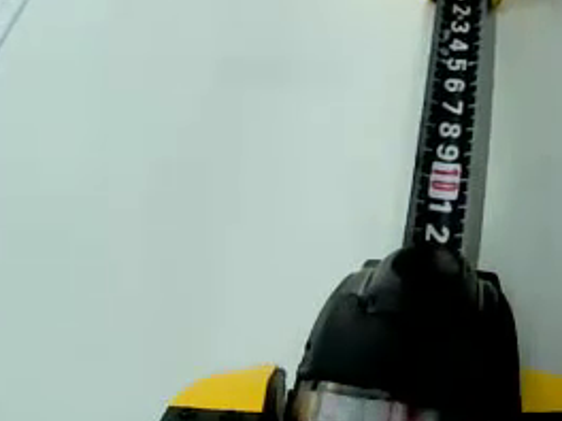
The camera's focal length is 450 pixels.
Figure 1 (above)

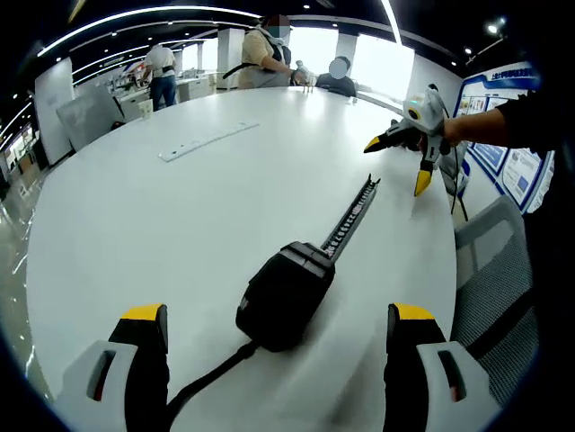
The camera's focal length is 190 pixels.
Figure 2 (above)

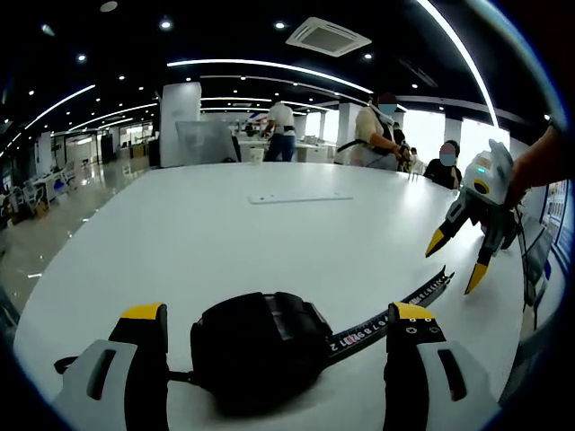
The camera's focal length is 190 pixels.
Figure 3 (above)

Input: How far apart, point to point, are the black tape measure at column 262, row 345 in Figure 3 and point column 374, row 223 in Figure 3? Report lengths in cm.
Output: about 39.9 centimetres
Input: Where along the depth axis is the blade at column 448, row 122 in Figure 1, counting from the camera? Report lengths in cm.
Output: about 16.6 centimetres
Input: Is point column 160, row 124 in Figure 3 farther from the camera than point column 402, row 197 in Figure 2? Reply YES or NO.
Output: YES
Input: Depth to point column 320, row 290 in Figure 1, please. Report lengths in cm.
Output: about 17.0 centimetres
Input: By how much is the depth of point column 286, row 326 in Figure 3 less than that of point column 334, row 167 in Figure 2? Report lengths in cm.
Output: 30.7 centimetres
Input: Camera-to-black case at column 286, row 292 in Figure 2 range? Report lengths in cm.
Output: about 10.4 centimetres
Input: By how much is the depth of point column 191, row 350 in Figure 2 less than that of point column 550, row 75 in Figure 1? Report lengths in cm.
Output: 3.2 centimetres
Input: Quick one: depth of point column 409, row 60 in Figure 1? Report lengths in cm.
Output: about 18.8 centimetres
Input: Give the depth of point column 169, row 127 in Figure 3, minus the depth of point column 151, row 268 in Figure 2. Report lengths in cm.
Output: 352.3 centimetres
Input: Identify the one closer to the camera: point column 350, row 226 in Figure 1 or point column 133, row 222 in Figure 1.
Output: point column 350, row 226 in Figure 1
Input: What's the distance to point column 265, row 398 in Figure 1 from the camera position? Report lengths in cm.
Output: about 9.7 centimetres
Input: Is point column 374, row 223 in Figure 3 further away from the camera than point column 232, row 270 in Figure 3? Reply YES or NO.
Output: YES
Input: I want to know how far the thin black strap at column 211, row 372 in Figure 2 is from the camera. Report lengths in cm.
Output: about 11.8 centimetres
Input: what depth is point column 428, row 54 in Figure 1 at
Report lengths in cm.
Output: about 18.6 centimetres
